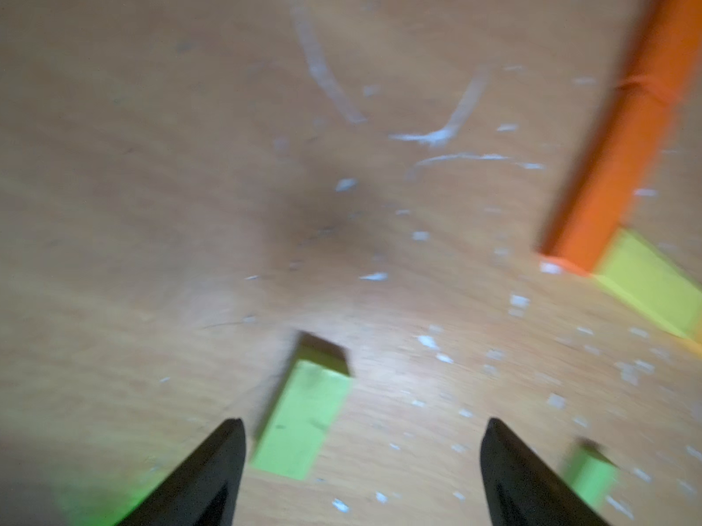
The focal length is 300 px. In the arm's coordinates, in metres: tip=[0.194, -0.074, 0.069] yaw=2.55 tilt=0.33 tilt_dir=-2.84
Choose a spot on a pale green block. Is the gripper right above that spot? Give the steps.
Pale green block: pixel (590, 473)
Going straight down, the gripper lands at: (330, 341)
Offset right in the picture ~ 0.170 m
Offset up in the picture ~ -0.101 m
Picture right, in the arm's axes = (cos(yaw), sin(yaw)) = (cos(2.55), sin(2.55)) = (-0.830, 0.558)
Picture up, in the arm's axes = (-sin(yaw), cos(yaw)) = (-0.558, -0.830)
Move = offset right * picture right + offset up * picture up = 0.170 * (-0.830, 0.558) + (-0.101) * (-0.558, -0.830) = (-0.085, 0.179) m
New position = tip + move = (0.194, -0.074) + (-0.085, 0.179) = (0.109, 0.105) m
Distance to move = sqrt((-0.085)**2 + 0.179**2) = 0.198 m
Lined up (within 0.02 m)? 0.198 >= 0.02, so no
